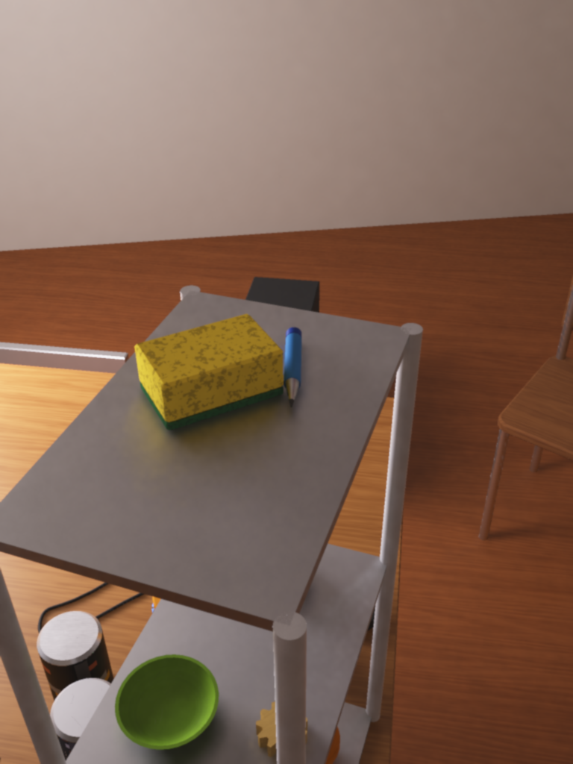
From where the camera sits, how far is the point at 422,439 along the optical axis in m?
2.787

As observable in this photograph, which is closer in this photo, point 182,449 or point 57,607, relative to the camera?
point 182,449

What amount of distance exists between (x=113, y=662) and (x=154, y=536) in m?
0.639

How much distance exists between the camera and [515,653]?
2079mm

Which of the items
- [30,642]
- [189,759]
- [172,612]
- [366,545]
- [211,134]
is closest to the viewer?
[189,759]

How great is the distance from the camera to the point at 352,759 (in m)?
0.889

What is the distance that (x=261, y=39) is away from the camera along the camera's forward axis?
11.717ft

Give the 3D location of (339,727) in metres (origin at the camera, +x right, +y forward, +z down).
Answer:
(0.062, 0.919, 0.405)

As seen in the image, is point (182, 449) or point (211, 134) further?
point (211, 134)

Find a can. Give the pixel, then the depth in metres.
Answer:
[73, 650], 0.890 metres

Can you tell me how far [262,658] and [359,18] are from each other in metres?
3.473

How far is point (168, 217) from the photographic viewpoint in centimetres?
401.6

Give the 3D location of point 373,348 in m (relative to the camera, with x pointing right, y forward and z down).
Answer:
(0.066, 0.596, -0.026)

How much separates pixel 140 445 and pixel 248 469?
0.074 meters

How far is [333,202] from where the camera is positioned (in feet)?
13.412

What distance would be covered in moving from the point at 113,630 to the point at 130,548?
26.18 inches

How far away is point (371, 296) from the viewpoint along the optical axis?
3.598 metres

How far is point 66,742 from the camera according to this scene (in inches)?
31.97

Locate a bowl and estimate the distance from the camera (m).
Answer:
(166, 701), 0.650 m
